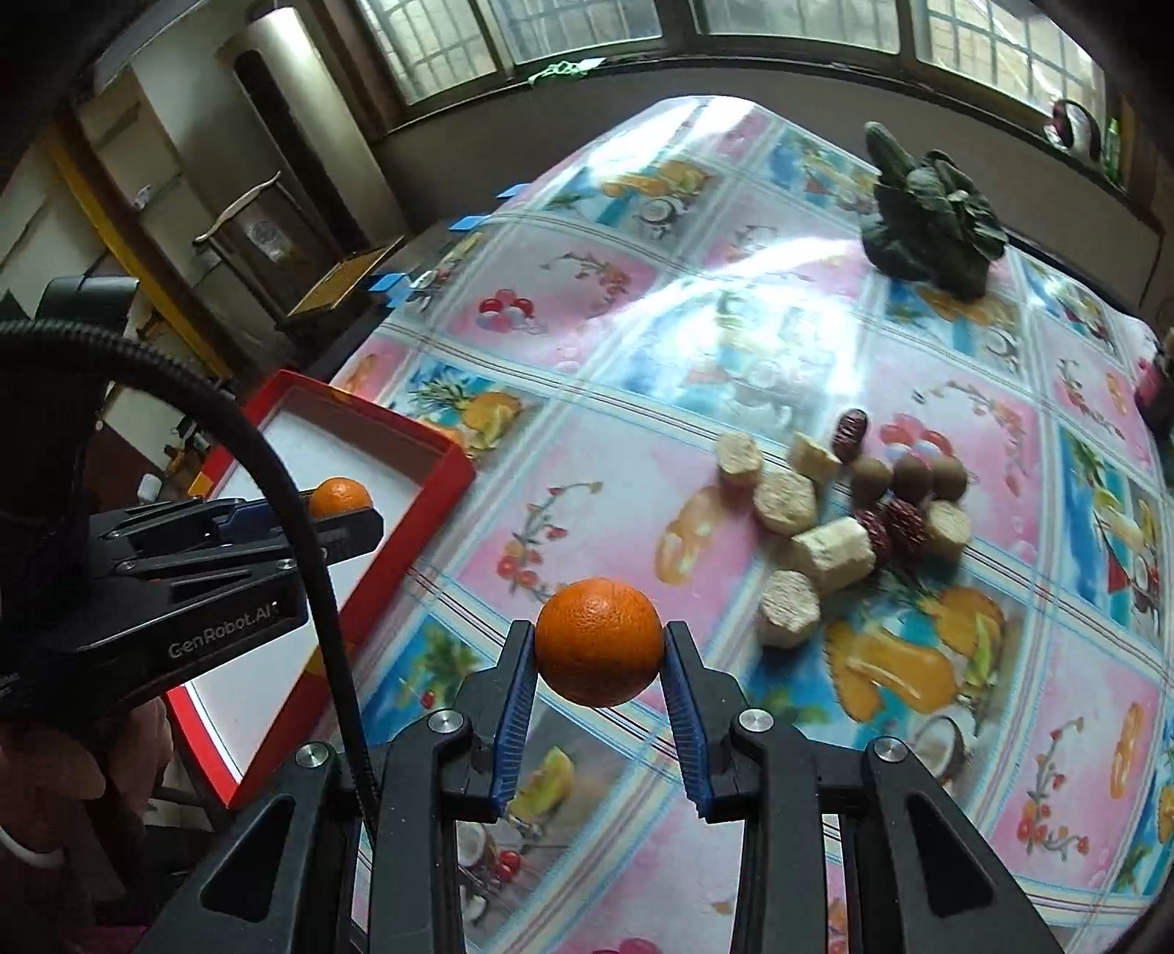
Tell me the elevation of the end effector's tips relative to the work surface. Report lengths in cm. 6.5
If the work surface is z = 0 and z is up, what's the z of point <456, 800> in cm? 12.4
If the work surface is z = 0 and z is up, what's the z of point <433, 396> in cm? 0.0
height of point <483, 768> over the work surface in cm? 12.0
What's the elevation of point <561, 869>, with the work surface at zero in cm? 0.0
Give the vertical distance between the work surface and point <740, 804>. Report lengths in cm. 11.2
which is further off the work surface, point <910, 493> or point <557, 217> point <557, 217>
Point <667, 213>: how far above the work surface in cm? 2.9
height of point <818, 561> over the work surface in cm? 2.5
